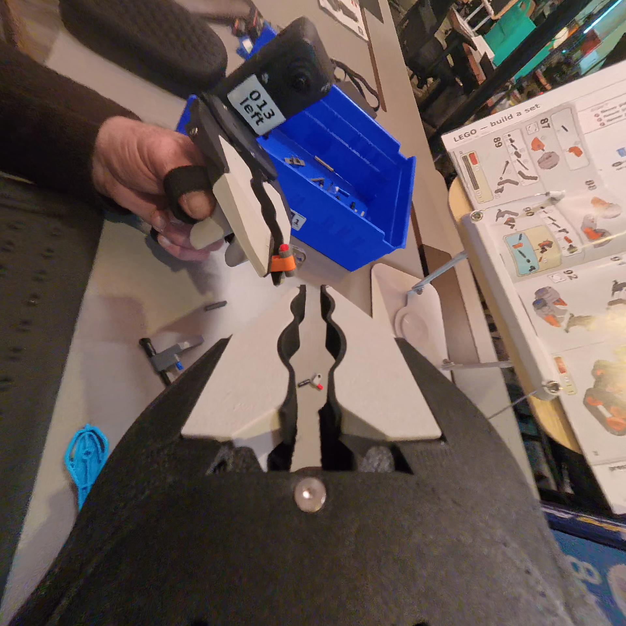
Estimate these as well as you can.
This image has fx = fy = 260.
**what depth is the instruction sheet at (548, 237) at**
279mm from the camera.

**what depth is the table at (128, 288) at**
263mm from the camera.

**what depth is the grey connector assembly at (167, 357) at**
249mm from the camera.

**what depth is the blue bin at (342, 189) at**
479mm from the camera.

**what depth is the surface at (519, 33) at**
2026mm from the camera.

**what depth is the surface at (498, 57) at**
2102mm from the camera.

